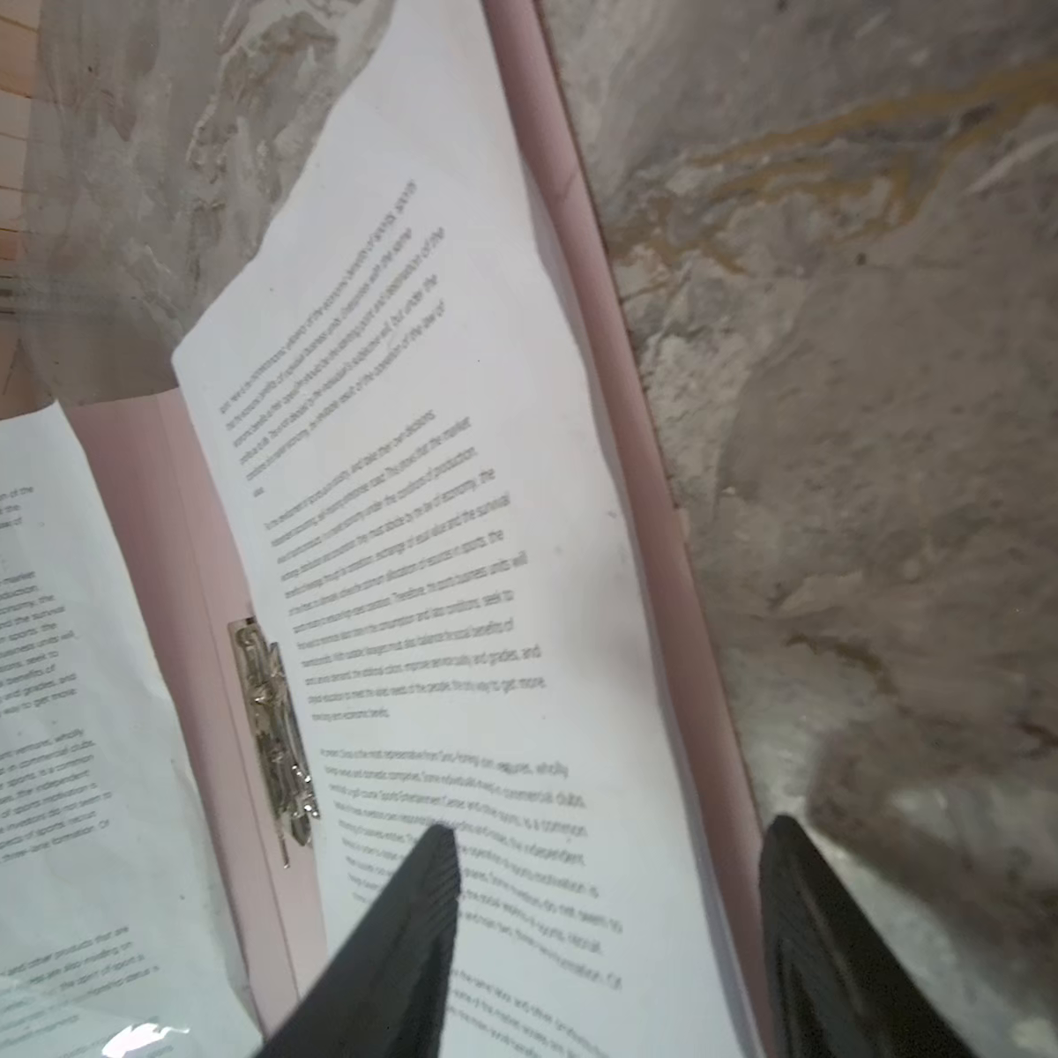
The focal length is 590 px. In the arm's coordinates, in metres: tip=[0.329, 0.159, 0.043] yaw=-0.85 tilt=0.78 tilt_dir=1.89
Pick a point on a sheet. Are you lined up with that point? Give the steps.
Sheet: pixel (11, 916)
Where the gripper would land if lowered straight down: (683, 778)
Offset right in the picture ≈ -0.269 m
Offset up in the picture ≈ -0.131 m
Picture right, in the arm's axes = (cos(yaw), sin(yaw)) = (cos(-0.85), sin(-0.85)) = (0.660, -0.751)
Picture up, in the arm's axes = (-sin(yaw), cos(yaw)) = (0.751, 0.660)
Move = offset right * picture right + offset up * picture up = -0.269 * (0.660, -0.751) + (-0.131) * (0.751, 0.660) = (-0.276, 0.116) m
New position = tip + move = (0.329, 0.159) + (-0.276, 0.116) = (0.053, 0.275) m
Distance to move = sqrt((-0.276)^2 + 0.116^2) = 0.299 m
Lined up (within 0.02 m)? 0.299 >= 0.02, so no
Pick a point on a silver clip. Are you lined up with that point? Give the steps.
Silver clip: pixel (286, 777)
Where the gripper would land if lowered straight down: (683, 778)
Offset right in the picture ≈ -0.182 m
Offset up in the picture ≈ -0.073 m
Picture right, in the arm's axes = (cos(yaw), sin(yaw)) = (cos(-0.85), sin(-0.85)) = (0.660, -0.751)
Picture up, in the arm's axes = (-sin(yaw), cos(yaw)) = (0.751, 0.660)
Move = offset right * picture right + offset up * picture up = -0.182 * (0.660, -0.751) + (-0.073) * (0.751, 0.660) = (-0.175, 0.089) m
New position = tip + move = (0.329, 0.159) + (-0.175, 0.089) = (0.154, 0.248) m
Distance to move = sqrt((-0.175)^2 + 0.089^2) = 0.196 m
Lined up (within 0.02 m)? 0.196 >= 0.02, so no
